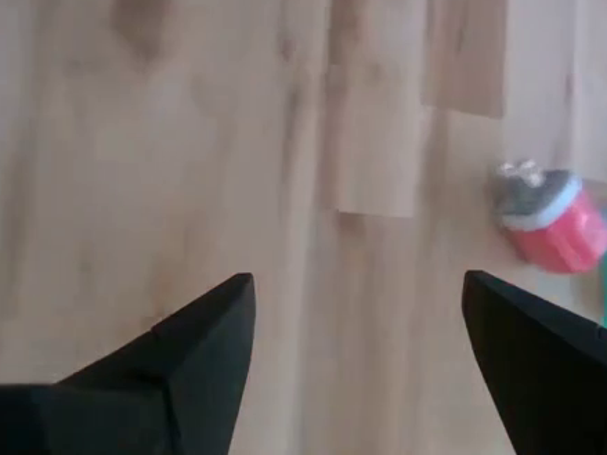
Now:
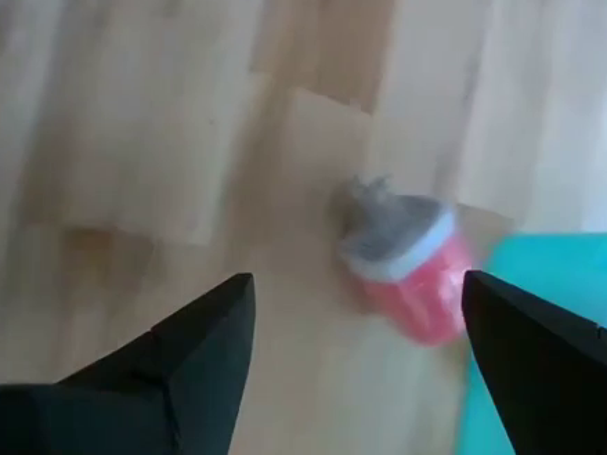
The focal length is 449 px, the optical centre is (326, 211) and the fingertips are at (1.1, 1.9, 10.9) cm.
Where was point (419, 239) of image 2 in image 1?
[554, 200]
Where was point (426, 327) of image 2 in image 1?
[568, 259]
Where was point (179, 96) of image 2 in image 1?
[385, 128]
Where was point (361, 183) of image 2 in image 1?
[504, 166]
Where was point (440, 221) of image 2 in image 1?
[569, 183]
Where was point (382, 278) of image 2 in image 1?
[528, 229]
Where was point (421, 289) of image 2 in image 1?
[560, 234]
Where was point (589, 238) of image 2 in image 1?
out of view
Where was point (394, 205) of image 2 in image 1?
[531, 178]
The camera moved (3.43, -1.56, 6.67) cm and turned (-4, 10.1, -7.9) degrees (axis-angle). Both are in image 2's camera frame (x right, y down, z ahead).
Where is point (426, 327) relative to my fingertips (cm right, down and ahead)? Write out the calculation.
In image 1: (568, 259)
Lens distortion: small
Without the rotation = (568, 259) rotated by (4, -10.1, 7.9) degrees = (467, 250)
Disparity in y = 250 - 327 = -77 px
Pixels from centre = 250 - 211 = 39 px
Depth = (focal length * move down - pixels from centre * move ahead) / disparity = (449 * (-1.56) - 39 * 6.67) / (-77) = (-700.44 - 260.13) / (-77) = -960.57 / (-77) = 12.5 cm
Right of the camera = (x - centre x) * depth / focal length = (426 - 326) * 12.5 / 449 = 2.8 cm
Down from the camera = (y - centre y) * depth / focal length = (327 - 211) * 12.5 / 449 = 3.2 cm
Offset = (right, down, depth) - fingertips = (2.8, 3.2, 12.5) - (1.1, 1.9, 10.9) = (1.7, 1.3, 1.6) cm
Is that point where the fingertips would close? no
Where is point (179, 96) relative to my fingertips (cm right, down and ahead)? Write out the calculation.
In image 1: (385, 128)
Lens distortion: small
Without the rotation = (385, 128) rotated by (4, -10.1, 7.9) degrees = (319, 100)
Disparity in x = 319 - 179 = 140 px
Pixels from centre = 319 - 326 = -7 px
Depth = (focal length * move right - pixels from centre * move ahead) / disparity = (449 * 3.43 - (-7) * 6.67) / 140 = (1540.07 - (-46.69)) / 140 = 1586.76 / 140 = 11.3 cm
Right of the camera = (x - centre x) * depth / focal length = (179 - 326) * 11.3 / 449 = -3.7 cm
Down from the camera = (y - centre y) * depth / focal length = (96 - 211) * 11.3 / 449 = -2.9 cm
Offset = (right, down, depth) - fingertips = (-3.7, -2.9, 11.3) - (1.1, 1.9, 10.9) = (-4.8, -4.8, 0.4) cm
Is that point where the fingertips would close? no
